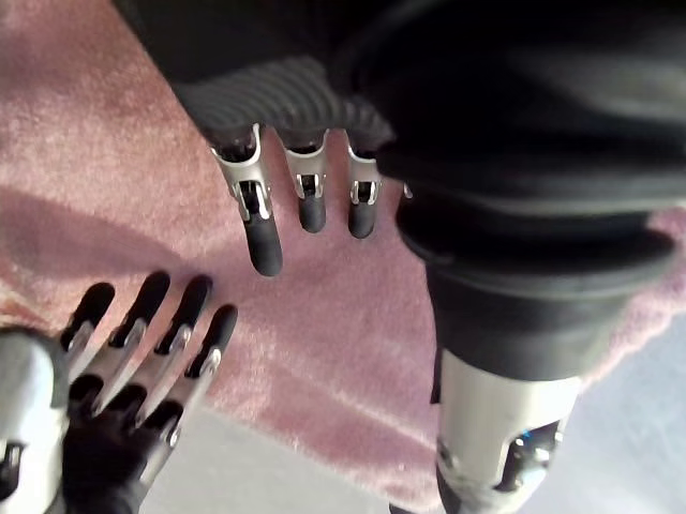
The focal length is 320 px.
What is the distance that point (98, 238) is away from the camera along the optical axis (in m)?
0.198

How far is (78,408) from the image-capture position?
0.136 m

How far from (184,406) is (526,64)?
0.586ft

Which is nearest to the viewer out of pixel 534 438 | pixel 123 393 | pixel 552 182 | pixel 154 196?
pixel 552 182

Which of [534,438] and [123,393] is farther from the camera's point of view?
[123,393]

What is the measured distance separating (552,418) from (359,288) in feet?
0.411

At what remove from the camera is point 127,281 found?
0.683 ft

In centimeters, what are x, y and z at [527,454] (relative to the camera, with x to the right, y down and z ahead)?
(4.7, 4.9, 8.6)

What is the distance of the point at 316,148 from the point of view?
137mm

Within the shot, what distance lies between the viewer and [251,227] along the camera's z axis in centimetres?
15.6

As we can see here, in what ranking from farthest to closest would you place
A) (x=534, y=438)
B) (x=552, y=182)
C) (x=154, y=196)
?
(x=154, y=196), (x=534, y=438), (x=552, y=182)

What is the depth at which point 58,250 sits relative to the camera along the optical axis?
0.201m

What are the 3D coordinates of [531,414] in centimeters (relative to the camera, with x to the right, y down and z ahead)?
(4.4, 3.6, 7.9)

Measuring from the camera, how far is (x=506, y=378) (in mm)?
75

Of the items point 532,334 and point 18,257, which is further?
point 18,257

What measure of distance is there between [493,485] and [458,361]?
0.042 metres

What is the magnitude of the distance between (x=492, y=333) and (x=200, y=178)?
0.172 m

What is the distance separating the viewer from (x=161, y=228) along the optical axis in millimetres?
194

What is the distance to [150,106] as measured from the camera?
0.551ft

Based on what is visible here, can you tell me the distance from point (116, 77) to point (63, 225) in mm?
95

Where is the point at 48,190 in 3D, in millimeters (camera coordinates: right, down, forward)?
(-176, -46, 187)

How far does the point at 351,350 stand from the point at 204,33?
0.181 metres

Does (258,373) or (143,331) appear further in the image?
(258,373)
